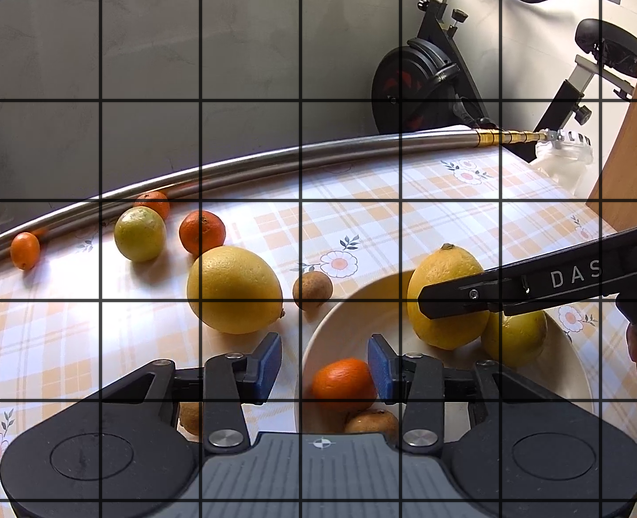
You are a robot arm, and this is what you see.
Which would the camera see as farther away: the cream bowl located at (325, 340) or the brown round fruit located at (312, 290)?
The brown round fruit is further.
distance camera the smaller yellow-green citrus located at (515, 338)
Roughly 17.8 cm from the viewpoint.
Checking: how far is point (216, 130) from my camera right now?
About 125.3 cm from the camera.
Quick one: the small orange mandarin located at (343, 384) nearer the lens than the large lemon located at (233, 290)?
yes
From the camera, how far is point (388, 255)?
Roughly 27.8 cm from the viewpoint.
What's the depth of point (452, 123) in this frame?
About 100.0 cm from the camera.
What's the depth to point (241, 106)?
Its depth is about 122.7 cm.
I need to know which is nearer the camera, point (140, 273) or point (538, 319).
I'd say point (538, 319).
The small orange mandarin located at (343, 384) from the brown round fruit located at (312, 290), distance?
I'd say 8.3 cm.
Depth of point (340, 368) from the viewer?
Point (340, 368) sits about 15.6 cm away.
